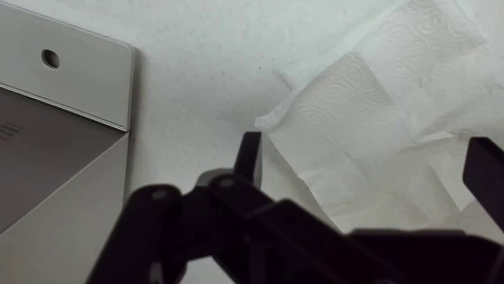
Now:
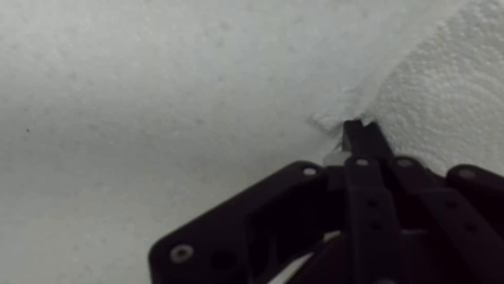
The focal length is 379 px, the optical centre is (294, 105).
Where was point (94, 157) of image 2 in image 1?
[293, 85]
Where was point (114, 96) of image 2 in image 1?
[313, 56]
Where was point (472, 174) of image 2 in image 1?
on the gripper
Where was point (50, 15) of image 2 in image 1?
[290, 11]
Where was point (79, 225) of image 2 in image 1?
[274, 119]
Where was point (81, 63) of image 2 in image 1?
[299, 37]
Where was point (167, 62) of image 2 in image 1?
[346, 43]
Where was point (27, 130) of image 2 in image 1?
[260, 67]
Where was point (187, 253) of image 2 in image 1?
on the gripper
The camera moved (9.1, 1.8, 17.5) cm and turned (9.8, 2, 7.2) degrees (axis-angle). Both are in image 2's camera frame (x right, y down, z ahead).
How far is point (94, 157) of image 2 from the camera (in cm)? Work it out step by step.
In image 1: (293, 85)
Lens distortion: small
With the camera's turn undone = (293, 85) rotated by (-9.8, -2, -7.2) degrees = (281, 151)
Disparity in x = 281 - 94 = 187 px
Pixels from centre = 281 - 294 = -13 px
Depth = (focal length × move right - pixels from centre × move ahead) / disparity = (379 × 9.1 - (-13) × 17.5) / 187 = (3448.9 - (-227.5)) / 187 = 3676.4 / 187 = 19.7 cm
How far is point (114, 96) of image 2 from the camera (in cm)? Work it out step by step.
In image 1: (313, 56)
Lens distortion: small
With the camera's turn undone = (313, 56) rotated by (-9.8, -2, -7.2) degrees = (297, 120)
Disparity in x = 297 - 114 = 183 px
Pixels from centre = 297 - 294 = 3 px
Depth = (focal length × move right - pixels from centre × move ahead) / disparity = (379 × 9.1 - 3 × 17.5) / 183 = (3448.9 - 52.5) / 183 = 3396.4 / 183 = 18.6 cm
